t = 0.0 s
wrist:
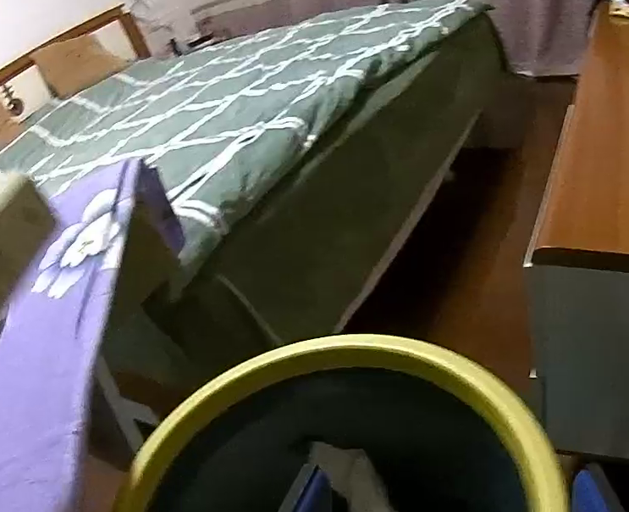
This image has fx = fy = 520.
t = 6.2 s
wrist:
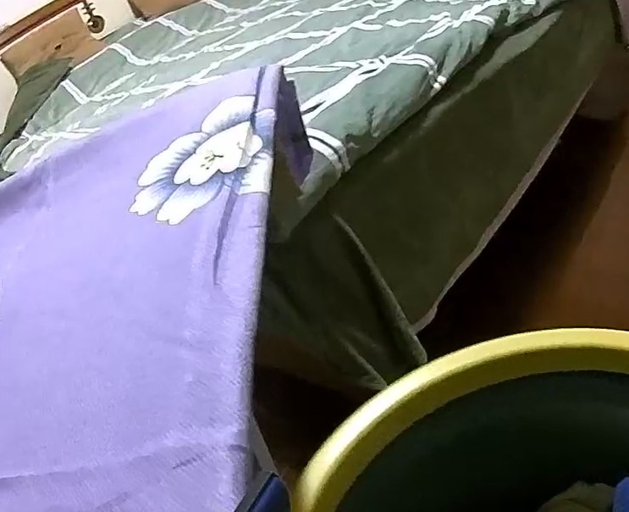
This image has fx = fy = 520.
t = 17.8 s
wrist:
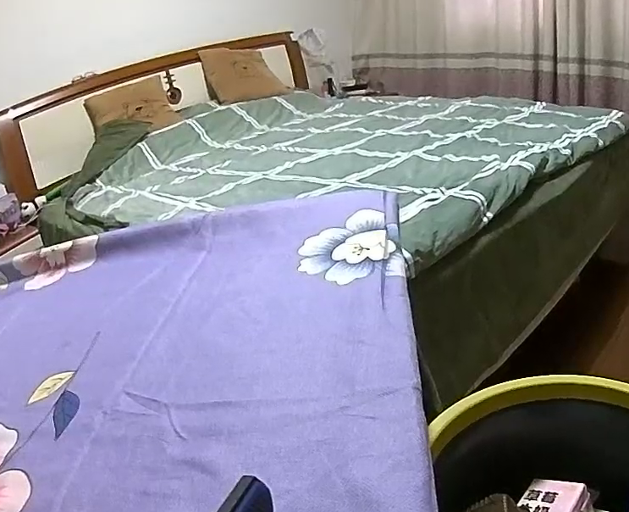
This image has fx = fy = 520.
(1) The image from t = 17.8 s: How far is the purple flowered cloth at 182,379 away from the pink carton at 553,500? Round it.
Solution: about 1 foot
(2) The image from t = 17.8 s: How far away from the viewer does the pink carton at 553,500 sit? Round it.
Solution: about 1 foot
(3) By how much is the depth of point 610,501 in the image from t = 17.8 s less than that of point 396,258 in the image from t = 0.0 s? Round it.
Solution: 4 feet
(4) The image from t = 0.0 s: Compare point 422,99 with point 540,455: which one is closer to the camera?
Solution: point 540,455
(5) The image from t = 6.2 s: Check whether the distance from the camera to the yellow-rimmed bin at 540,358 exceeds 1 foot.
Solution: no
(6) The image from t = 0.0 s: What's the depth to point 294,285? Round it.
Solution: about 3 feet
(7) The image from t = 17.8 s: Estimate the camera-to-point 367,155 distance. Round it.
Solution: about 5 feet
